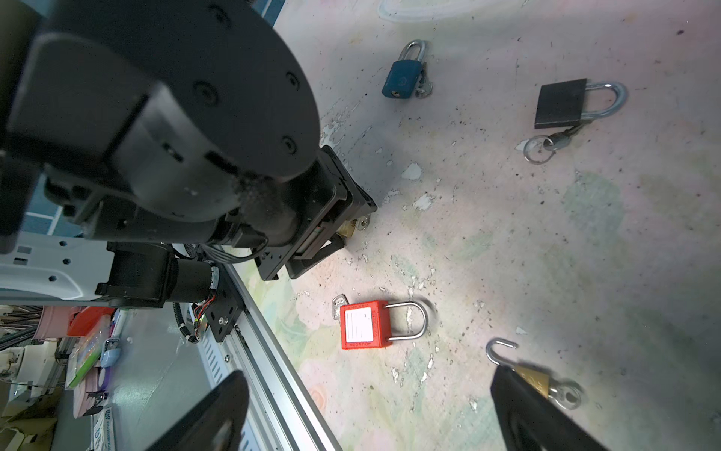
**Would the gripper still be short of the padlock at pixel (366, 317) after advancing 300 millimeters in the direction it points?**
no

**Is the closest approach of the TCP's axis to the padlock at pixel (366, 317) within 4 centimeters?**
no

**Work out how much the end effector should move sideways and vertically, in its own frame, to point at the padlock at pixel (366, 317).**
right 2 millimeters, down 80 millimeters

